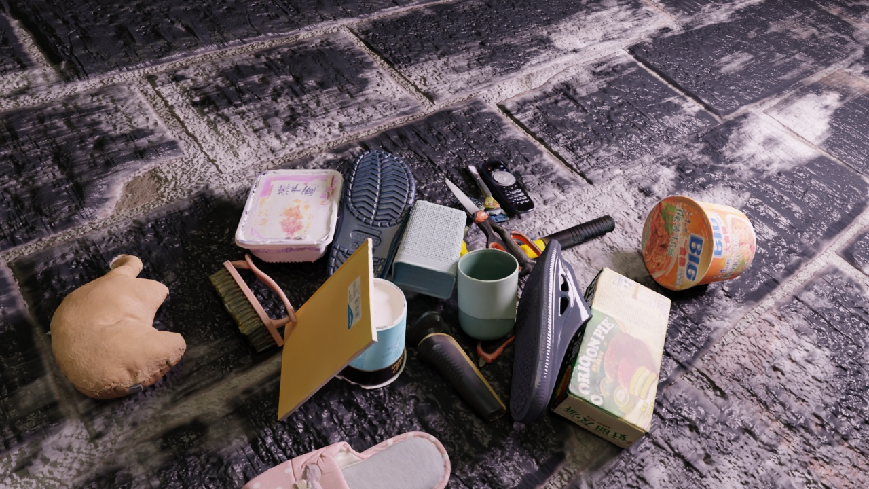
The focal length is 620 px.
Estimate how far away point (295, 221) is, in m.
0.896
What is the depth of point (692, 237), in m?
0.945
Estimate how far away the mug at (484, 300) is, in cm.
87.1
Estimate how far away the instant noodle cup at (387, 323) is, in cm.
79.7
